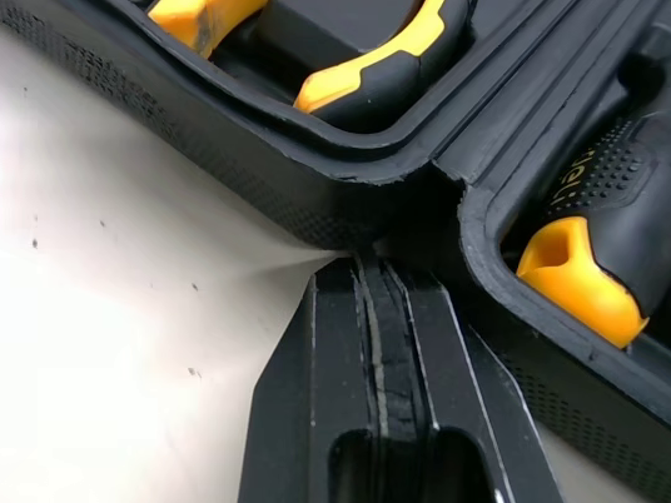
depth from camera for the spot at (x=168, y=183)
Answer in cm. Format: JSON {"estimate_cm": 11.0}
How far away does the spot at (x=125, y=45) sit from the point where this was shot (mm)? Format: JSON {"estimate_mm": 91}
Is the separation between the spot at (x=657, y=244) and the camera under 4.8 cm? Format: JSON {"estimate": false}
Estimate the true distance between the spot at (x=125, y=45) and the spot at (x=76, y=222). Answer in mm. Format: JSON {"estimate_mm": 38}
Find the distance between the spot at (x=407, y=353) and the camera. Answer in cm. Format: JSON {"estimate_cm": 6.2}
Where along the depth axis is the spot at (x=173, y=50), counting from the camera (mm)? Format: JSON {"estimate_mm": 88}
